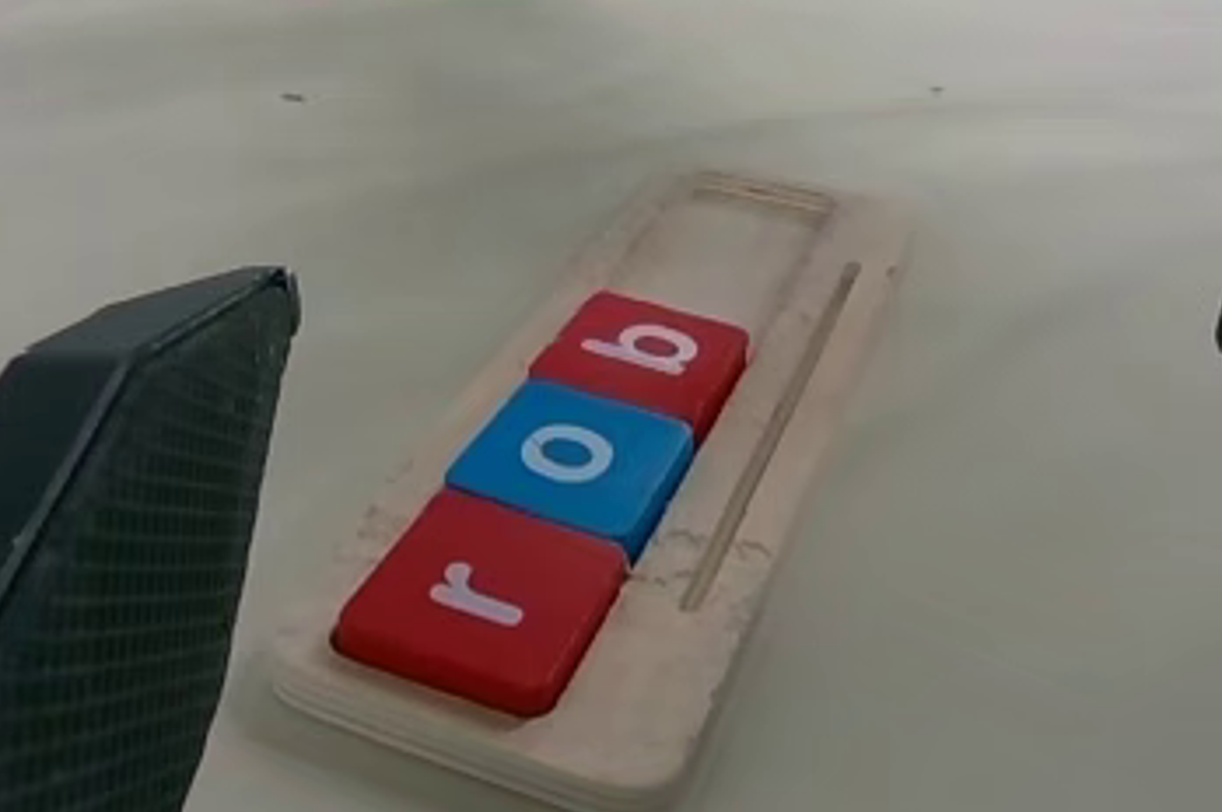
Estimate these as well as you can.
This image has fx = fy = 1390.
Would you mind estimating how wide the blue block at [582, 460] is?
1.4 in
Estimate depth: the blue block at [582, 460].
9.6 in
